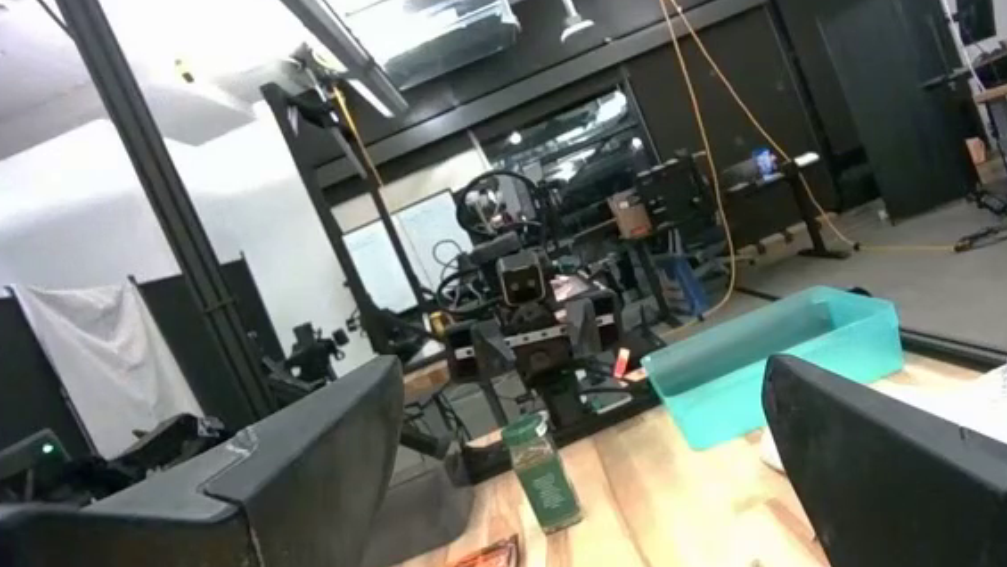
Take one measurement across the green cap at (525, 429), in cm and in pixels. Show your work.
Actual size ≈ 4.7 cm
Edge pixels: (503, 440), (546, 419)
Size in pixels = √((546 - 503)² + (440 - 419)²) = 48 px
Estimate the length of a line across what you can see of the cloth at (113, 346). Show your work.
Actual size ≈ 52.0 cm
Edge pixels: (59, 376), (155, 325)
Size in pixels = √((155 - 59)² + (376 - 325)²) = 109 px
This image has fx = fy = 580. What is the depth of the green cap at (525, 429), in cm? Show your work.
Distance from the camera = focal length · actual size / size in pixels = 580 · 4.7 / 48 = 56.8 cm
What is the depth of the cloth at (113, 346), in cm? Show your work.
Distance from the camera = focal length · actual size / size in pixels = 580 · 52.0 / 109 = 276.7 cm
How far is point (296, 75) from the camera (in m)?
3.785
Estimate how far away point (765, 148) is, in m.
4.683
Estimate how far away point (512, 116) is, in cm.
474.0
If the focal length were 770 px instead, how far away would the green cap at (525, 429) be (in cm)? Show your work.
Distance from the camera = focal length · actual size / size in pixels = 770 · 4.7 / 48 = 75.4 cm
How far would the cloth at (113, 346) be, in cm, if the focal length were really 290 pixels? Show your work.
Distance from the camera = focal length · actual size / size in pixels = 290 · 52.0 / 109 = 138.3 cm
